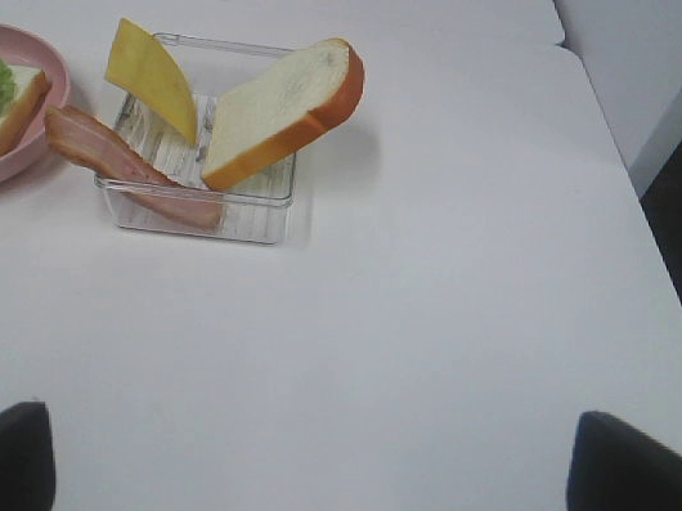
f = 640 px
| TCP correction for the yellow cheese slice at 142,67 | left: 12.4 centimeters; up: 5.2 centimeters |
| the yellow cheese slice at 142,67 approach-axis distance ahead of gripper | 41.9 centimeters |
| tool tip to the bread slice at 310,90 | 36.4 centimeters |
